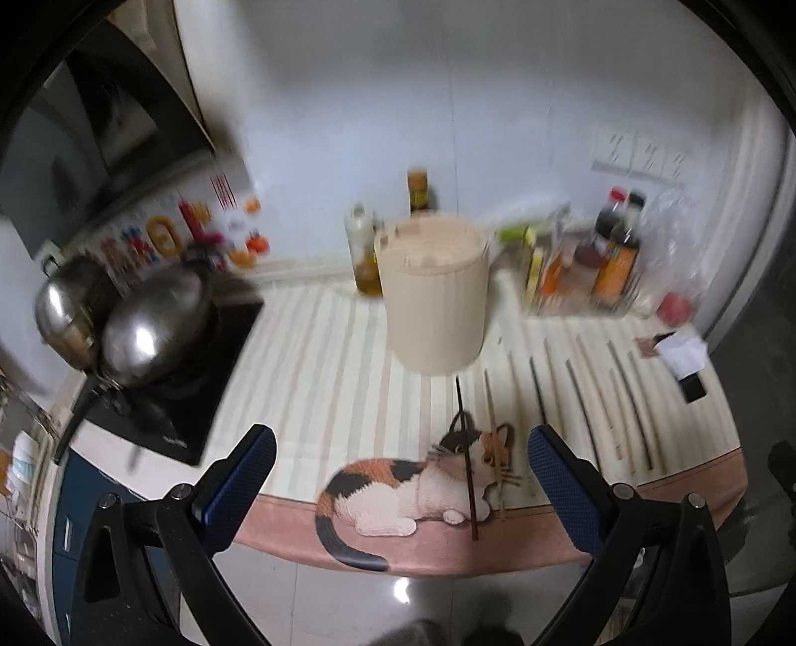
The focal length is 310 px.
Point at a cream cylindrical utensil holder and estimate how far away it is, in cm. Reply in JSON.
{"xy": [432, 261], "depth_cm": 33.7}
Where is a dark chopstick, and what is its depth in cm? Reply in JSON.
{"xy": [462, 418], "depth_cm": 41.9}
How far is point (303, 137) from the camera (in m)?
0.42
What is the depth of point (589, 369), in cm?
44.0
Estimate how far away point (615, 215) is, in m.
0.42
